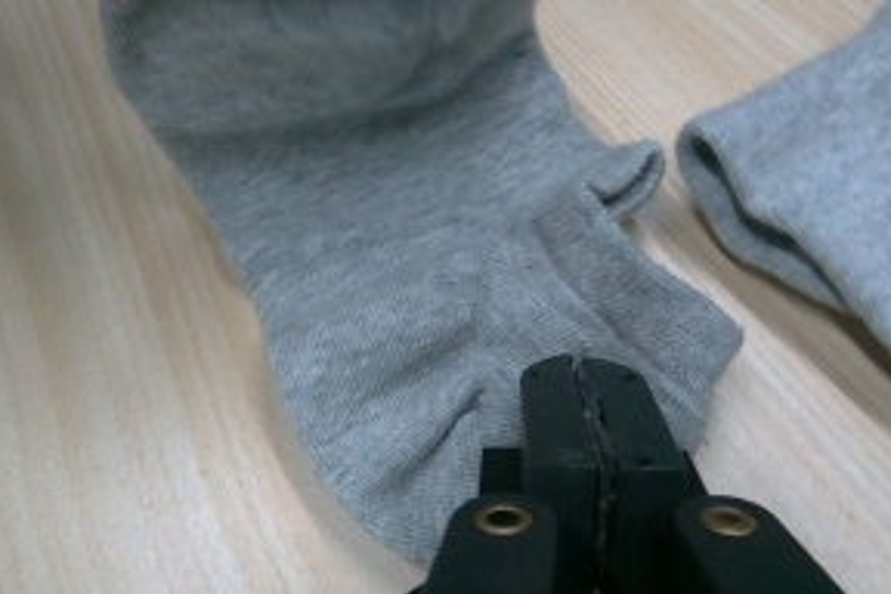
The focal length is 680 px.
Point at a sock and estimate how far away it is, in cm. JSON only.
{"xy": [406, 184], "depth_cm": 12.3}
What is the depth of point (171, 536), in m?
0.11
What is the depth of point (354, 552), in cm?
10.1
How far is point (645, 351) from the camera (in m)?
0.10
